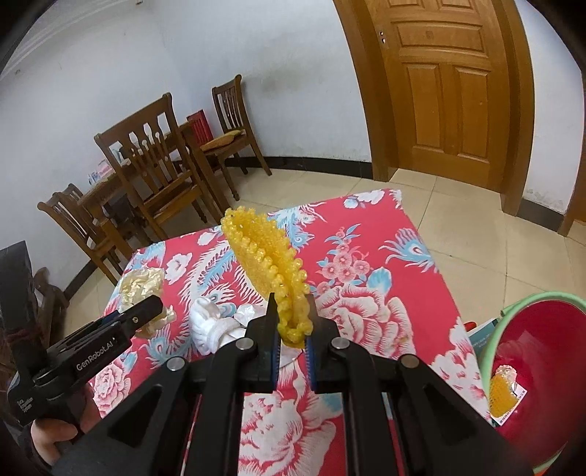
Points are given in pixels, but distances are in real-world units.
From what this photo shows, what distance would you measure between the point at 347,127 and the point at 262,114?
0.737 metres

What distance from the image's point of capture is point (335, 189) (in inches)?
56.67

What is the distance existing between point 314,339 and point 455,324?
176mm

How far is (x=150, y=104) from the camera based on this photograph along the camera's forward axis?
72.0 centimetres

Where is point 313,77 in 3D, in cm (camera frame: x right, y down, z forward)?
(14.1, -103.2, 112.3)

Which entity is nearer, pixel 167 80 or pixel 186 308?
pixel 186 308

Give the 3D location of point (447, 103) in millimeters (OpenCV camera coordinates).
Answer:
(895, -798, 869)

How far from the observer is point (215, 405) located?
0.159 ft

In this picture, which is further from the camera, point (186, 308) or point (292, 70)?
point (292, 70)

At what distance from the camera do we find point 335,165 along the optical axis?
153.1cm

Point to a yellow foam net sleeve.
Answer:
[267,256]

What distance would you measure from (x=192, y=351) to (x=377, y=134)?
1350mm

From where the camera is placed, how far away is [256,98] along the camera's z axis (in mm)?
1505

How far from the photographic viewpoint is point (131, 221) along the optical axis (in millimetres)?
1189

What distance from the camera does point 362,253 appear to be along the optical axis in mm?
272

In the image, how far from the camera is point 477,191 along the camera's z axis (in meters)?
1.014

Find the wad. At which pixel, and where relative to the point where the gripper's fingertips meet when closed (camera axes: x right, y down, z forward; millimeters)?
[141, 286], offset (-142, 4, 47)

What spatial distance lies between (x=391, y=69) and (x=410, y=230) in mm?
1293

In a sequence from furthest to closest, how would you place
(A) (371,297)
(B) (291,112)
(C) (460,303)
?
(B) (291,112), (C) (460,303), (A) (371,297)
